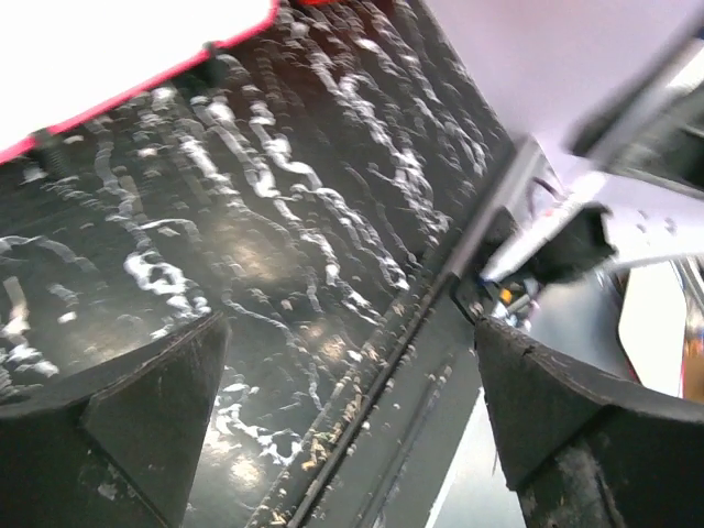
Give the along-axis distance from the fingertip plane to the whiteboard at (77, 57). 0.195 meters.
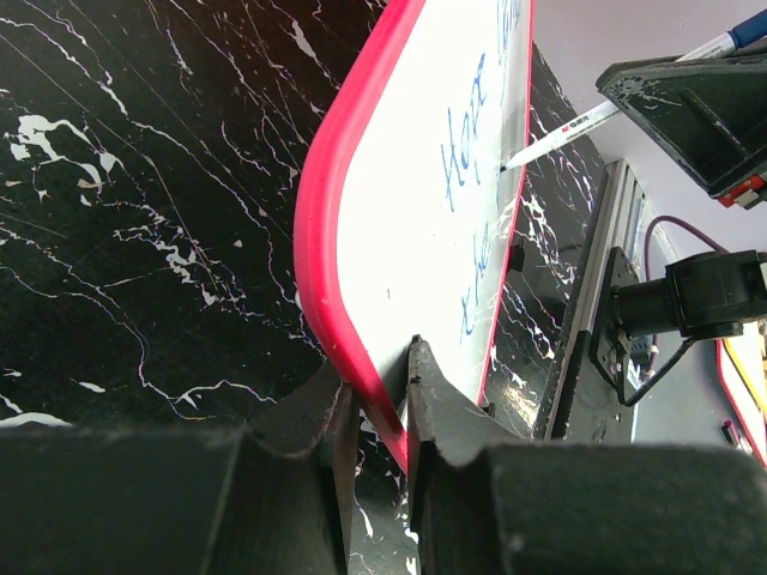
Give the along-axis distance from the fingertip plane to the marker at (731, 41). 0.154 meters.
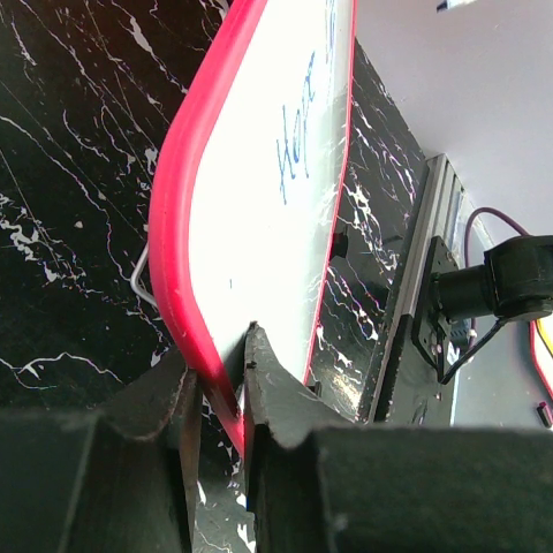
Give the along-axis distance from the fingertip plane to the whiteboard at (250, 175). 0.023 meters.
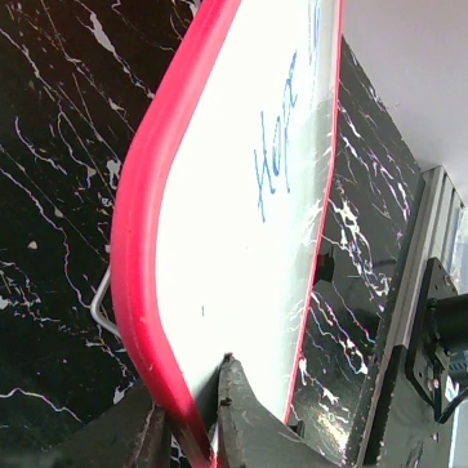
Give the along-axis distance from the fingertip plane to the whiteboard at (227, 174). 0.027 meters.
